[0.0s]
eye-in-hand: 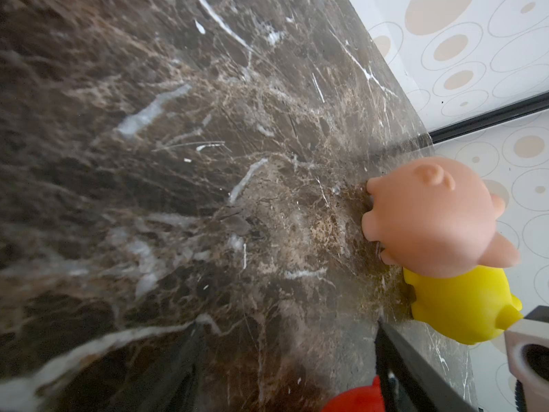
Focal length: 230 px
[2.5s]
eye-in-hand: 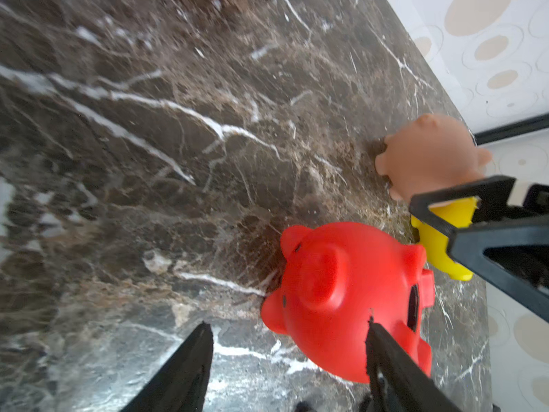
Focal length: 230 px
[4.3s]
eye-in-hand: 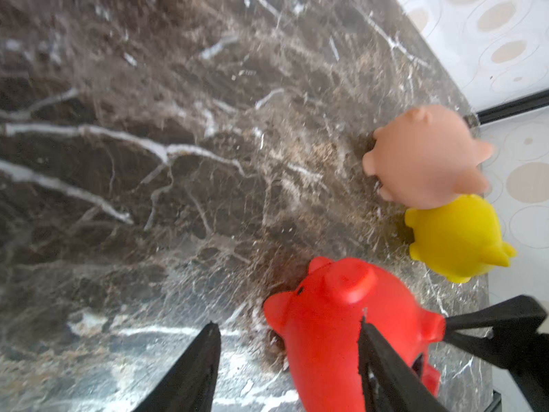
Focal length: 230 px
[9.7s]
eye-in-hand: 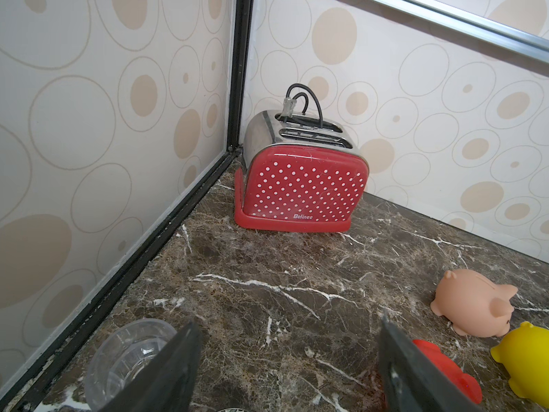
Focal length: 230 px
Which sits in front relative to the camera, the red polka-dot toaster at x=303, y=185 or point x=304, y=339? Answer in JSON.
{"value": "point x=304, y=339"}
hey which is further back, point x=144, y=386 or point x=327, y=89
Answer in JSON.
{"value": "point x=327, y=89"}
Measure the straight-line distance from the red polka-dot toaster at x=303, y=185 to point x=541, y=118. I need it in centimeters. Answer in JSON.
{"value_cm": 60.5}
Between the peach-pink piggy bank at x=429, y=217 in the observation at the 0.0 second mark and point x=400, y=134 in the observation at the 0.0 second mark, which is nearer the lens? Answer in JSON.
{"value": "peach-pink piggy bank at x=429, y=217 in the observation at the 0.0 second mark"}
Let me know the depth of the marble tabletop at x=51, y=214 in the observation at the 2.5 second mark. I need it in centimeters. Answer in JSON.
{"value_cm": 12.8}
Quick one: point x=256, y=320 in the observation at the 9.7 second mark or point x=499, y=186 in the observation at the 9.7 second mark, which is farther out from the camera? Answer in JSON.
{"value": "point x=499, y=186 in the observation at the 9.7 second mark"}
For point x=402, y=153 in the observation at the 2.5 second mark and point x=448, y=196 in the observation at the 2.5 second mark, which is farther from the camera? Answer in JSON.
{"value": "point x=402, y=153 in the observation at the 2.5 second mark"}
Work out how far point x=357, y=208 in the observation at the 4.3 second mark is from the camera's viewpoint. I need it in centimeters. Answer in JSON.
{"value_cm": 27.8}
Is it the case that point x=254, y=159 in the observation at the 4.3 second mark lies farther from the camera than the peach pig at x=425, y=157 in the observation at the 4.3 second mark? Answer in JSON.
{"value": false}
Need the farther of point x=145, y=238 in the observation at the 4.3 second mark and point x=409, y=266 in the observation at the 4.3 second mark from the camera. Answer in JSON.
{"value": "point x=409, y=266 in the observation at the 4.3 second mark"}
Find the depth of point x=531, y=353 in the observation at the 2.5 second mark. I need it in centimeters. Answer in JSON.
{"value_cm": 54.1}
